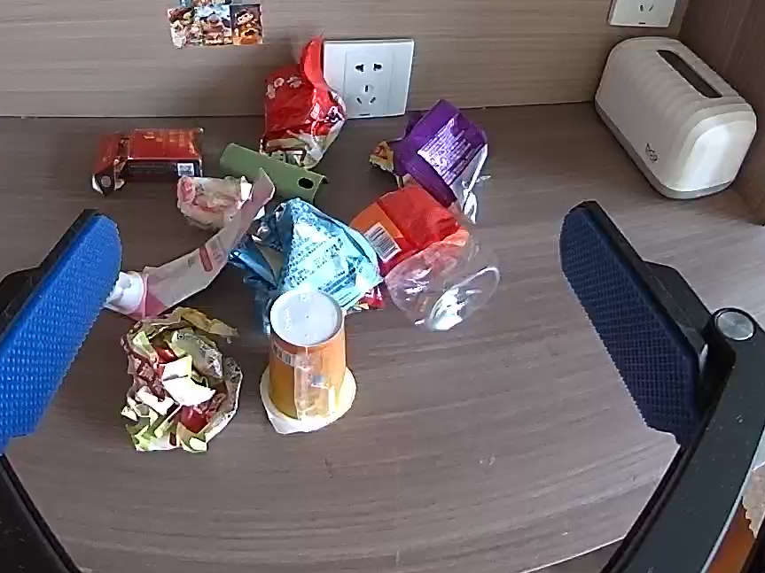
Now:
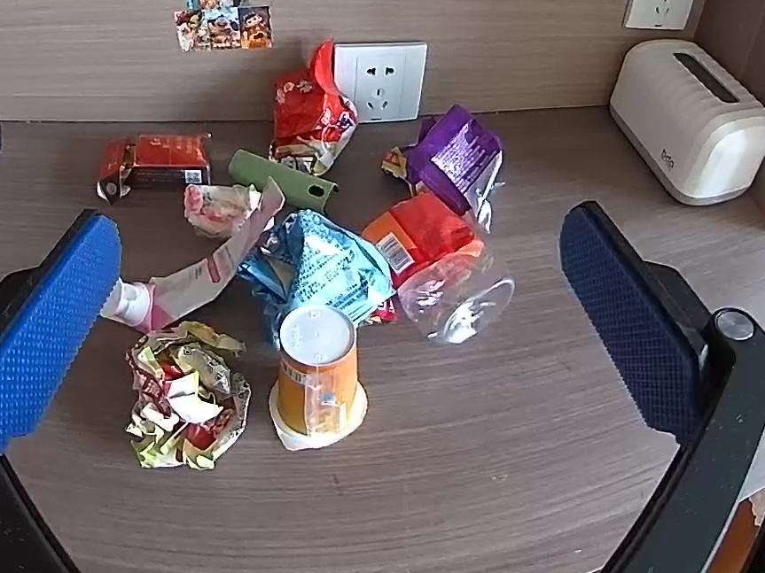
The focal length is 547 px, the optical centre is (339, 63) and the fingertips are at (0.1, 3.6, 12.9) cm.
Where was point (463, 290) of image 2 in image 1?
[449, 277]
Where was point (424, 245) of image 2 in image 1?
[410, 234]
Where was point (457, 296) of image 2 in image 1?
[444, 283]
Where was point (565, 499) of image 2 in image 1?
[553, 480]
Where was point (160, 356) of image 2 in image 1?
[154, 340]
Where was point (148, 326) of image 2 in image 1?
[142, 313]
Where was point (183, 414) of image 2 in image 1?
[177, 396]
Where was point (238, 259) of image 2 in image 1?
[230, 247]
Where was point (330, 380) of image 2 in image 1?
[319, 361]
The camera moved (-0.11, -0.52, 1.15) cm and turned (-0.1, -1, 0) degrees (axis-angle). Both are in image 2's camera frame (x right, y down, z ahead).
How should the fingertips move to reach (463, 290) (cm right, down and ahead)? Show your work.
Same point in image 1: (449, 277)
Lens distortion: too large to triangulate
Depth ~ 32.1 cm
Right of the camera ~ 7.9 cm
Down from the camera ~ 14.5 cm
From the fingertips = (right, down, depth) - fingertips = (7.9, 14.5, 32.1) - (0.1, 3.6, 12.9) = (7.8, 10.9, 19.2) cm
Between the fingers? no
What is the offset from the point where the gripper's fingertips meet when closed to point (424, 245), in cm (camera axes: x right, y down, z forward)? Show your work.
Same point in image 1: (410, 234)
Lens distortion: too large to triangulate
Depth ~ 34.7 cm
Right of the camera ~ 5.6 cm
Down from the camera ~ 12.2 cm
From the fingertips = (right, down, depth) - fingertips = (5.6, 12.2, 34.7) - (0.1, 3.6, 12.9) = (5.5, 8.6, 21.8) cm
Between the fingers? no
